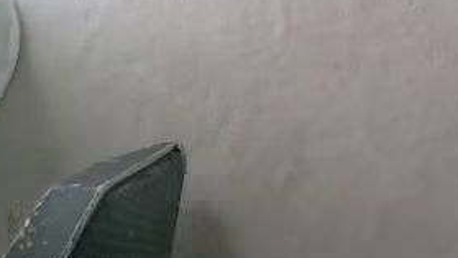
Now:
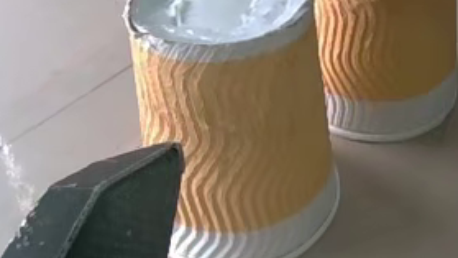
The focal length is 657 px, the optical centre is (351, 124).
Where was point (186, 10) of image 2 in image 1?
out of view
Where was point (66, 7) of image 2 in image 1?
out of view
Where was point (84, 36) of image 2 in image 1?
out of view
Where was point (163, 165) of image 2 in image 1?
on the gripper
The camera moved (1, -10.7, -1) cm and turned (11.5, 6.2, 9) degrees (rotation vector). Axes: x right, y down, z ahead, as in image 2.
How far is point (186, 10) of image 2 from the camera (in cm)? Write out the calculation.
In image 1: out of view, so can't triangulate
Depth by eye ≈ 19.1 cm
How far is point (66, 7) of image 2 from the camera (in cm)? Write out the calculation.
In image 1: out of view, so can't triangulate
Depth by eye ≈ 34.2 cm
